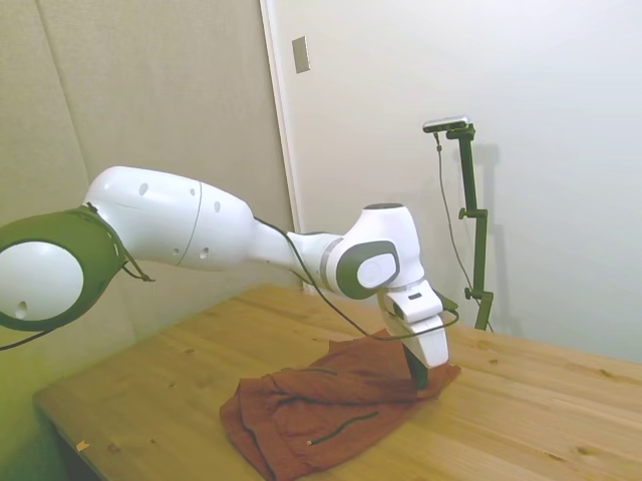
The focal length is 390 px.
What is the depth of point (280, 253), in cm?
63.0
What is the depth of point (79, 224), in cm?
36.4
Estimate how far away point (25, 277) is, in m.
0.321
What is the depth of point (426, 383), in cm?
70.3
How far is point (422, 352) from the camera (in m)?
0.594
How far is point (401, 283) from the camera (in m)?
0.625
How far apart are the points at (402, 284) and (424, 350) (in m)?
0.105
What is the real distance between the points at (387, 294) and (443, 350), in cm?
11.9
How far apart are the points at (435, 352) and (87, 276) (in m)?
0.474
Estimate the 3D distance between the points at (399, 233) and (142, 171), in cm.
36.9
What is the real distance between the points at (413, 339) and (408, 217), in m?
0.195
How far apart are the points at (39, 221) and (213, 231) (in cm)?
16.2
